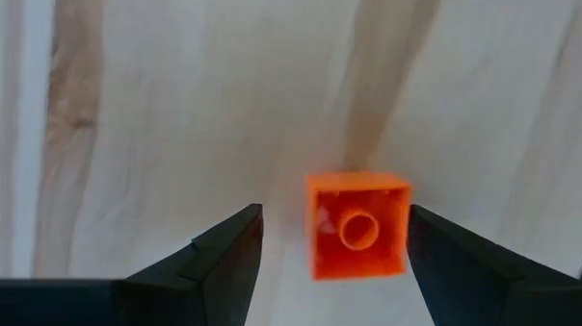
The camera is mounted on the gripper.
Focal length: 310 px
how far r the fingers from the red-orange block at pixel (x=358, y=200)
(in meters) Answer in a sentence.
From the end effector fingertips to the red-orange block at pixel (x=358, y=200) it is 0.011 m.
